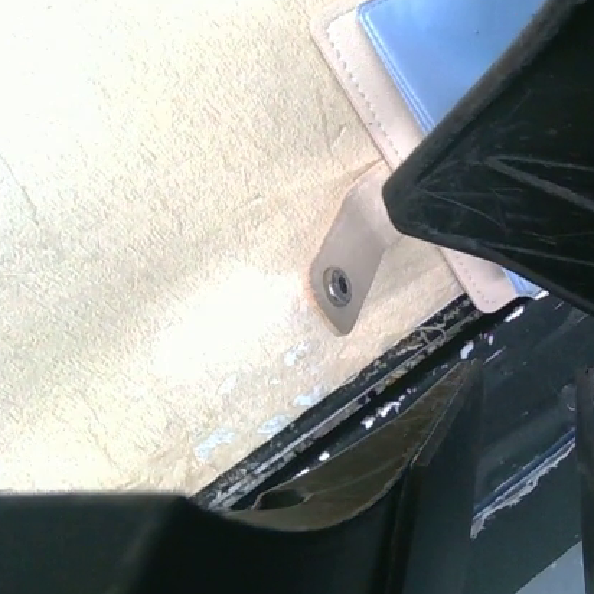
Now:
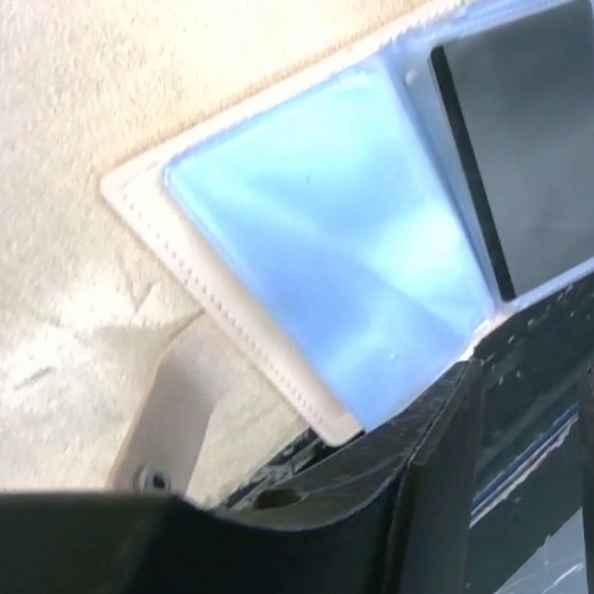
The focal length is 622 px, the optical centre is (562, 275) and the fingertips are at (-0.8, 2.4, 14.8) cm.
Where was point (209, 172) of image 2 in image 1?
[398, 18]
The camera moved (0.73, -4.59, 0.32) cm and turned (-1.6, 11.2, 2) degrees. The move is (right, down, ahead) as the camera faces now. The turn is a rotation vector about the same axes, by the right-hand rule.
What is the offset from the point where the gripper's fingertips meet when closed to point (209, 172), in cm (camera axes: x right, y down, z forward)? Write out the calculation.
Same point in image 1: (398, 18)
Lens distortion: small
Without the rotation = (398, 18) rotated by (1.6, -11.2, -2) degrees = (246, -15)
Parallax in y = -15 − 172 = -187 px
Pixels from centre = -15 − 275 = -290 px
Depth = (focal length × move down − pixels from centre × move ahead) / parallax = (622 × (-4.59) − (-290) × 0.32) / (-187) = (-2854.98 − (-92.8)) / (-187) = -2762.18 / (-187) = 14.8 cm
Right of the camera = (x − centre x) × depth / focal length = (209 − 562) × 14.8 / 622 = -8.4 cm
Down from the camera = (y − centre y) × depth / focal length = (172 − 275) × 14.8 / 622 = -2.5 cm
From the fingertips = (right, down, depth) − fingertips = (-8.4, -2.5, 14.8) − (-0.8, 2.4, 14.8) = (-7.6, -4.9, 0.0) cm
Would closing now pinch that exact spot? no
